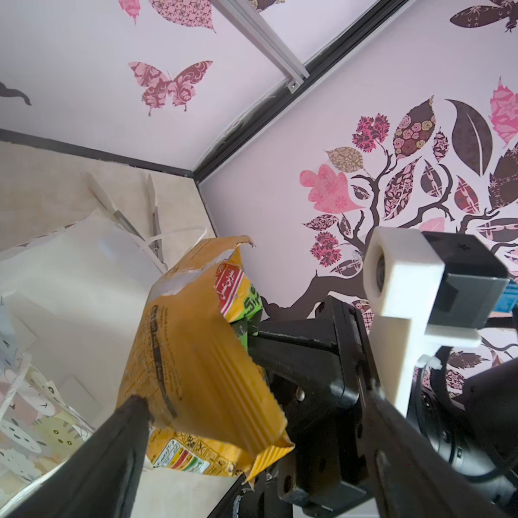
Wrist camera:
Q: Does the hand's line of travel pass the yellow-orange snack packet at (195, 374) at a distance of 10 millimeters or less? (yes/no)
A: No
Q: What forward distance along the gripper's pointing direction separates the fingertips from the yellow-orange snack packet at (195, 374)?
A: Approximately 0.7 centimeters.
